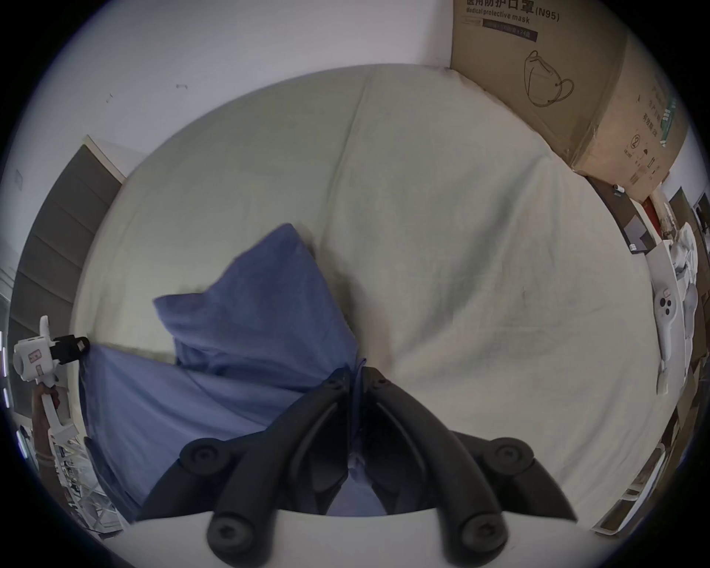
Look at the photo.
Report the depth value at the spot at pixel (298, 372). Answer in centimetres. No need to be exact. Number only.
13
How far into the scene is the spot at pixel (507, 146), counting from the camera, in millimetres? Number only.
201
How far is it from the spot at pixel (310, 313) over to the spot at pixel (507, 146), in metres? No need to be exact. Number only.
0.33
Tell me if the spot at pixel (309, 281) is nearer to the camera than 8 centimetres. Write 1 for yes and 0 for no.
0
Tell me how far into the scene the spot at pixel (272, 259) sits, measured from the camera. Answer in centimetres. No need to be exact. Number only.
16
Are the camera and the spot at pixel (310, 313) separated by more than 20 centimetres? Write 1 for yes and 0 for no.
0
